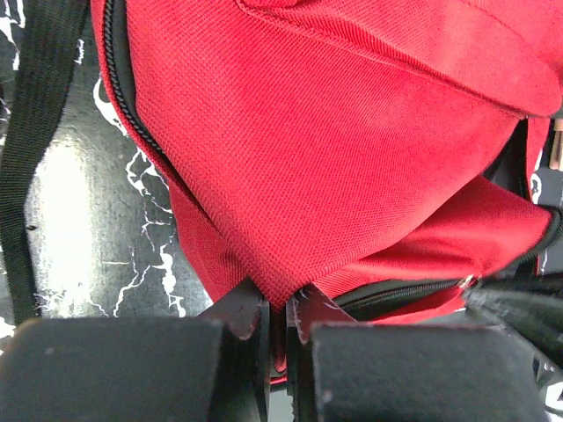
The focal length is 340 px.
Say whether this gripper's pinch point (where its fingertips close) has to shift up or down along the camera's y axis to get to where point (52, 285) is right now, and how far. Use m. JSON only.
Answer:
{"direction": "down", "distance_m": 0.025}

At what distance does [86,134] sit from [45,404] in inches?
8.33

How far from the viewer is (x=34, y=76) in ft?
0.624

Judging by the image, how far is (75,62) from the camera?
0.196 metres

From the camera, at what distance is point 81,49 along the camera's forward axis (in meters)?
0.196

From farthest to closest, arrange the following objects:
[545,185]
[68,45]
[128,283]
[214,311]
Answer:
[545,185] → [128,283] → [68,45] → [214,311]

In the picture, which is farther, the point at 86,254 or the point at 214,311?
the point at 86,254

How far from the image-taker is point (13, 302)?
20.7 cm

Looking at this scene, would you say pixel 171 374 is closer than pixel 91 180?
Yes

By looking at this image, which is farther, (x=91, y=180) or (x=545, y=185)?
(x=545, y=185)

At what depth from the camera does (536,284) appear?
8.28 inches

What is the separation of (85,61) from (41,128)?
47mm

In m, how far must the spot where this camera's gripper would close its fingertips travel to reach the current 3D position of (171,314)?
0.135

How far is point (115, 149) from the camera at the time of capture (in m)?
0.213

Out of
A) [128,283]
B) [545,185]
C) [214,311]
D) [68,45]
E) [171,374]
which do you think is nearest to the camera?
[171,374]

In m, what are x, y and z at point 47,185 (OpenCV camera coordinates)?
(-0.141, -0.017, 0.203)

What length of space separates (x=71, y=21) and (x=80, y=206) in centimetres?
10.6

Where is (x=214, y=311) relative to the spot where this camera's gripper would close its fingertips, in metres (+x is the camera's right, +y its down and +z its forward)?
(-0.015, 0.004, -0.067)

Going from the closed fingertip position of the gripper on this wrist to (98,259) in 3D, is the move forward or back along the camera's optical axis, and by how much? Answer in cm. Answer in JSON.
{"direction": "forward", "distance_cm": 7.2}

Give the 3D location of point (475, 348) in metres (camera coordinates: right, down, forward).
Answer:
(0.019, 0.013, 0.033)

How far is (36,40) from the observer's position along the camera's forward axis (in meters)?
0.188

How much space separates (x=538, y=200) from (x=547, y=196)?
1.5cm

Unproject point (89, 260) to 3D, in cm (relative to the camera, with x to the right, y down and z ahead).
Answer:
(-12.4, 3.0, 21.9)

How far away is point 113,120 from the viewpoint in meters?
0.209

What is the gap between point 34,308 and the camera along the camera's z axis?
212 millimetres

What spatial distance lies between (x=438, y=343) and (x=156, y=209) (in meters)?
0.220

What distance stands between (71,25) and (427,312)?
283 mm
